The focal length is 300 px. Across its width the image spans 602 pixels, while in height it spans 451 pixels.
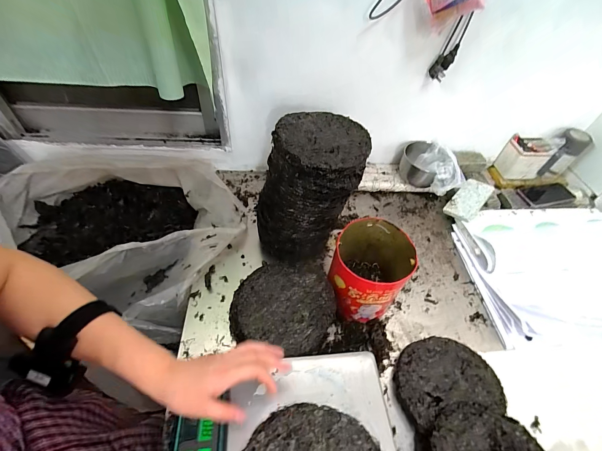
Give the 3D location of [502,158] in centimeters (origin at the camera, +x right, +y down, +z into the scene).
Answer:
(69.7, -23.3, 102.8)

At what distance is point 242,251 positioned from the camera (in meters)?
0.794

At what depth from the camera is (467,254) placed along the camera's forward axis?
838mm

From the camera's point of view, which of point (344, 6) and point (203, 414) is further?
point (344, 6)

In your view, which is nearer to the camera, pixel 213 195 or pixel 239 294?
pixel 239 294

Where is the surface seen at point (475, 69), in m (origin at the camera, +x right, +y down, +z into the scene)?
(0.489, -0.437, 0.833)

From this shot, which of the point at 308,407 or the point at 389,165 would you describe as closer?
the point at 308,407

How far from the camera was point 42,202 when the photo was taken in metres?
0.869

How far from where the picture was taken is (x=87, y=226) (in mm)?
785

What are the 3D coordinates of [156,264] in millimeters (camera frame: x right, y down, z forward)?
(-365, 98, 754)

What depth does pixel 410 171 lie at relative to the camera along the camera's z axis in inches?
37.95

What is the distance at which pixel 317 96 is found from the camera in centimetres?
130.6

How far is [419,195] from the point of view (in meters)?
0.984

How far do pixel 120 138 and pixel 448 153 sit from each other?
1008 millimetres

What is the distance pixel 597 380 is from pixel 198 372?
103.0cm

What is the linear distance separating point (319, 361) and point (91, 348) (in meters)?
0.306

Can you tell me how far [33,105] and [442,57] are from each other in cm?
114.5

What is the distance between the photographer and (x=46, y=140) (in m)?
0.889

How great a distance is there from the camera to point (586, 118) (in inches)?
36.92

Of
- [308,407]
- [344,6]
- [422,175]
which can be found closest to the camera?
[308,407]

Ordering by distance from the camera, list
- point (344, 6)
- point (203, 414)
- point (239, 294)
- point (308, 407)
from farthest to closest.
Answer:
point (344, 6), point (239, 294), point (308, 407), point (203, 414)

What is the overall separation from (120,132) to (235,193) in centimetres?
41.1

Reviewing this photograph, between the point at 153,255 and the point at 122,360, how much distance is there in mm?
431
